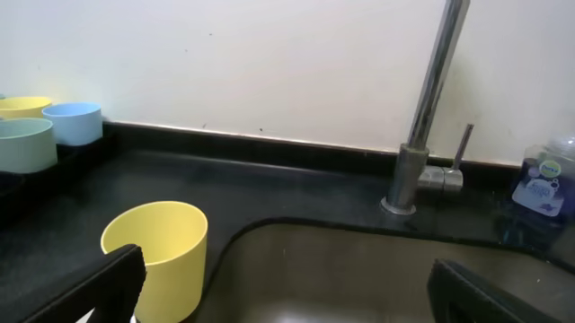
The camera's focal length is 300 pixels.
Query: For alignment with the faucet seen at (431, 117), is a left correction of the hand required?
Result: No
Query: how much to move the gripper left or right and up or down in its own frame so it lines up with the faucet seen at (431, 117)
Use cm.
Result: Right by 18.1 centimetres / down by 5.1 centimetres
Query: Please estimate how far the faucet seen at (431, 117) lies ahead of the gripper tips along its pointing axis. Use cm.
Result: 29.1 centimetres
